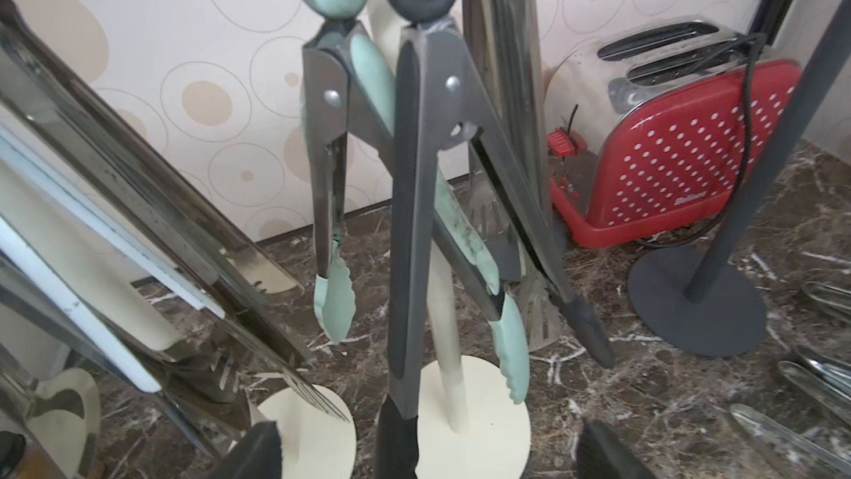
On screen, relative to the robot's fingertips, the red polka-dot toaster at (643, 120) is higher.
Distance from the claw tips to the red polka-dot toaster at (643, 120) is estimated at 40.5 cm.
